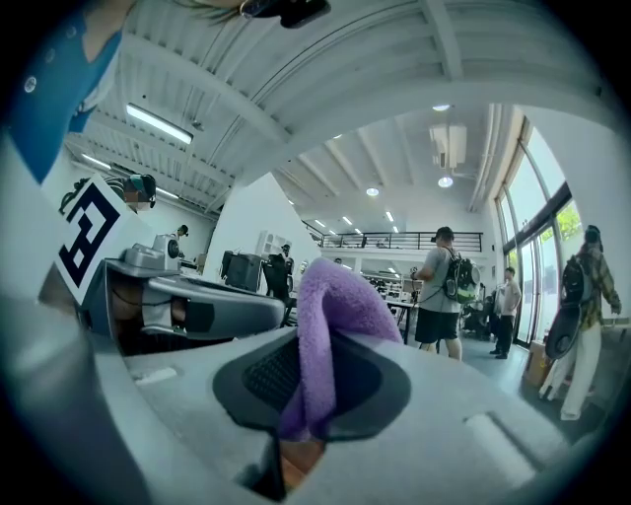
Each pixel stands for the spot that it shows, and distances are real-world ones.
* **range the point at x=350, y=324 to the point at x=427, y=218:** 6.59 m
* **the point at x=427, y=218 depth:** 4.93 m
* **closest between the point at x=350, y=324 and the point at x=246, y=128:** The point at x=350, y=324
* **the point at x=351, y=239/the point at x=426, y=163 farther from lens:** The point at x=351, y=239
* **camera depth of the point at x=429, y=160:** 3.38 m
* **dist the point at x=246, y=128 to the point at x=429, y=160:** 4.77 m
